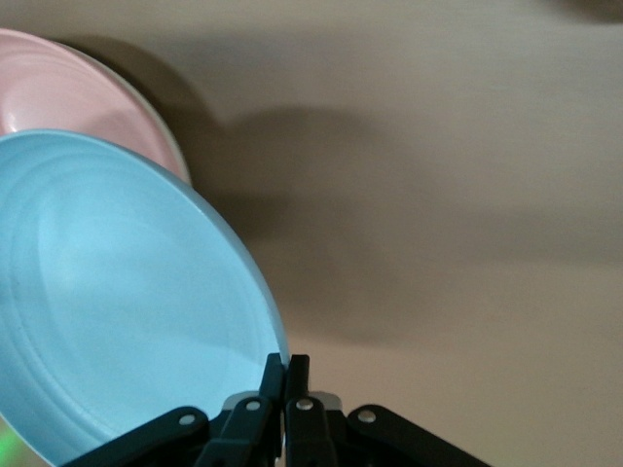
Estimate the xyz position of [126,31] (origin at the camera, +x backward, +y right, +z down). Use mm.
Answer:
(-257, -129, -140)

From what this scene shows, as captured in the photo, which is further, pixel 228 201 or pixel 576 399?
pixel 576 399

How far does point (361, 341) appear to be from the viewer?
34.4 cm

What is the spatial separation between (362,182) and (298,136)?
2.24 inches

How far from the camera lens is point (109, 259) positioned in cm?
18.6

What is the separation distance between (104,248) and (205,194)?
0.128 meters

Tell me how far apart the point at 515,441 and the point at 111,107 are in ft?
1.511

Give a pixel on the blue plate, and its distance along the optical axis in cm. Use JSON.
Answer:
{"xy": [116, 310], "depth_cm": 19.8}

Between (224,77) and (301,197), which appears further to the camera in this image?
(301,197)

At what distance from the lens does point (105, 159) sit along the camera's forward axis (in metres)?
0.159

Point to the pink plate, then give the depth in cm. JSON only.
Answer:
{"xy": [68, 98], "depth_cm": 27.4}

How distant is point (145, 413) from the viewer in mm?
208

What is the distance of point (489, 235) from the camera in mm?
276

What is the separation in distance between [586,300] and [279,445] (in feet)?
0.887

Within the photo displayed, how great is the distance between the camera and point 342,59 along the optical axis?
0.790 feet

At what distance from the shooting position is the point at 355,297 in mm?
323

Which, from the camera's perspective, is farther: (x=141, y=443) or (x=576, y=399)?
(x=576, y=399)

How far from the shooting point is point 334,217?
0.960 ft

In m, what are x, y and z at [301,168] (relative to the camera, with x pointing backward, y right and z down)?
(-0.279, -0.009, -0.049)
